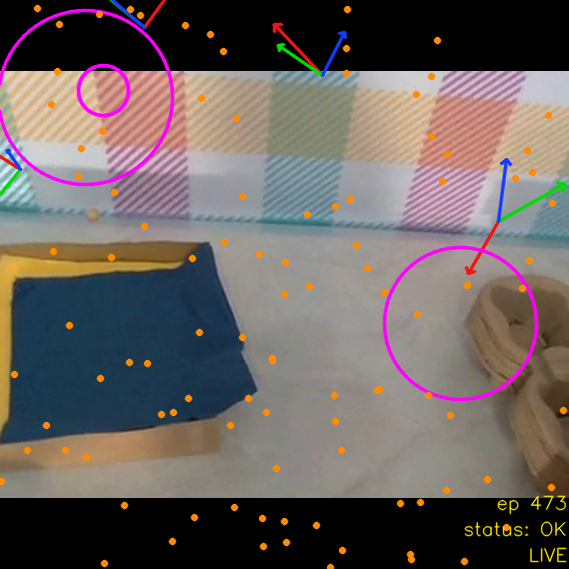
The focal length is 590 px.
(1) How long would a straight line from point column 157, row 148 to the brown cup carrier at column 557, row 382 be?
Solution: ~18.7 in
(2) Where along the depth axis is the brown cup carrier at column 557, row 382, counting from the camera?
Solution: Close to 19.5 in.
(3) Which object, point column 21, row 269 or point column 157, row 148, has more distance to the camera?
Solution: The farther one is point column 157, row 148.
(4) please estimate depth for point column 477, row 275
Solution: About 27.3 in.
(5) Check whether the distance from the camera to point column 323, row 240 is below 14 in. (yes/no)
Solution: No
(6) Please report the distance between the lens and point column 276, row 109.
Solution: I'd say 25.4 in.
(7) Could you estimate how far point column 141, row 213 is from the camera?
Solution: The camera is 28.9 in from point column 141, row 213.
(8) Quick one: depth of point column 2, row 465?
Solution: The camera is 18.4 in from point column 2, row 465.
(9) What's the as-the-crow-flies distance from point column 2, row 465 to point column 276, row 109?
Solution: About 16.9 in, straight-line.
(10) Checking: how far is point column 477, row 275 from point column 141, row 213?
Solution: Around 16.1 in.
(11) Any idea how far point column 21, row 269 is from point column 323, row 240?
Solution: They're about 12.9 in apart.
